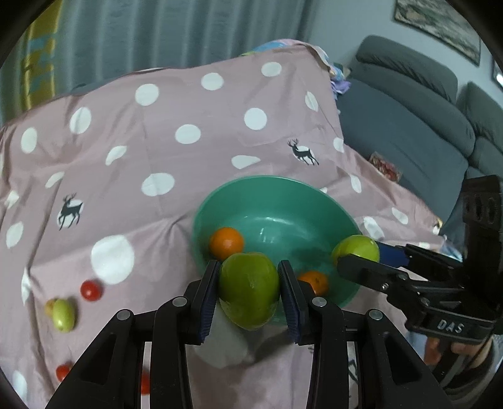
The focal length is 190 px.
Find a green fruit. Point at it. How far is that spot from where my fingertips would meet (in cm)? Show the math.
Where the fingertips would meet: pixel (249, 265), depth ≈ 13.1 cm
Green fruit: pixel (248, 290), depth ≈ 9.3 cm
Ahead = object depth - fingertip depth = 9.3 - 13.1 = -3.8 cm
Right of the fingertips ≈ -0.1 cm
Down from the fingertips ≈ 0.4 cm
Total distance = √(ahead² + right² + down²) = √((-3.8)² + (-0.1)² + 0.4²) = 3.8 cm
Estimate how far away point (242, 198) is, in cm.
27.8
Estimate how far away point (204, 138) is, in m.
0.476
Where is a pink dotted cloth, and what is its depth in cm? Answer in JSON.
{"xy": [157, 125], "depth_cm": 43.9}
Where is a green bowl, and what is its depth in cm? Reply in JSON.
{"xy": [283, 192], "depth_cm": 29.2}
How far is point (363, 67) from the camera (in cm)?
63.3
